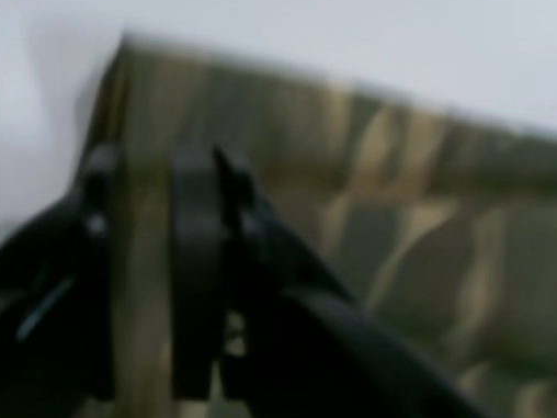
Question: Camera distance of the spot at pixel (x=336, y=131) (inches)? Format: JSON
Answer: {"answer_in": 6.4}

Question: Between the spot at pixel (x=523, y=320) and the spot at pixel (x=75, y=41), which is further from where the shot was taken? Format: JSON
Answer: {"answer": "spot at pixel (x=523, y=320)"}

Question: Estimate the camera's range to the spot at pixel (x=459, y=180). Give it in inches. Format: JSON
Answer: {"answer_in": 7.1}

